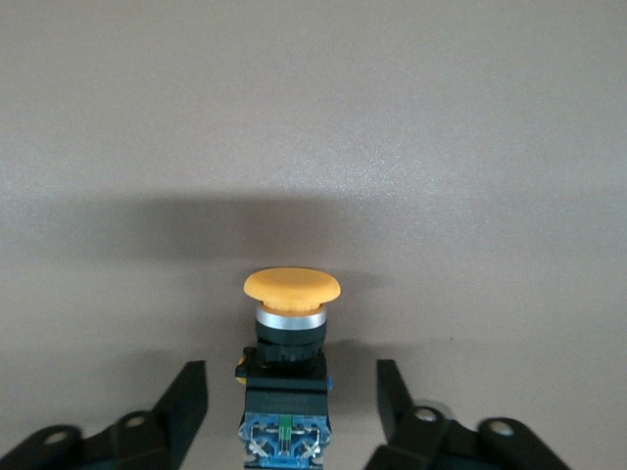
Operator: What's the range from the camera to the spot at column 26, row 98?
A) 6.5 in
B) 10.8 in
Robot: A
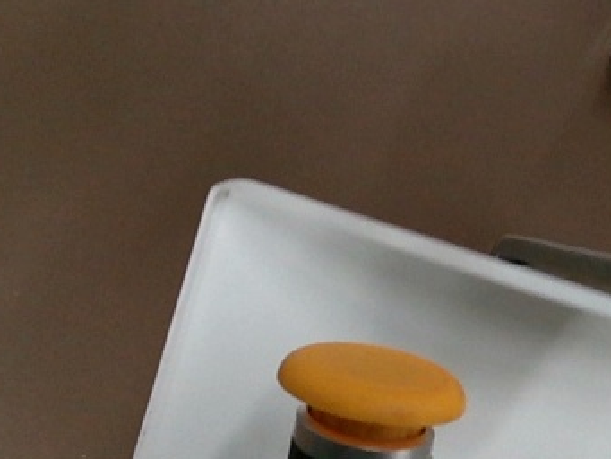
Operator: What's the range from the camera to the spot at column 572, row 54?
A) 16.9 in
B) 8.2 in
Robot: A
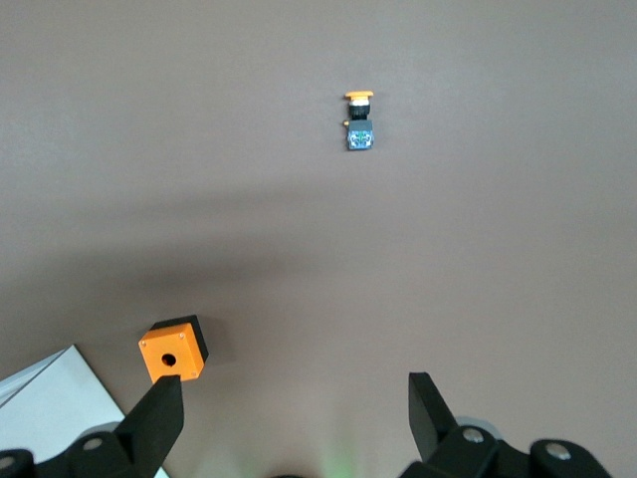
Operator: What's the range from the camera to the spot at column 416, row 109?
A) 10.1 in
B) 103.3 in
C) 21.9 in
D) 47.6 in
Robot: C
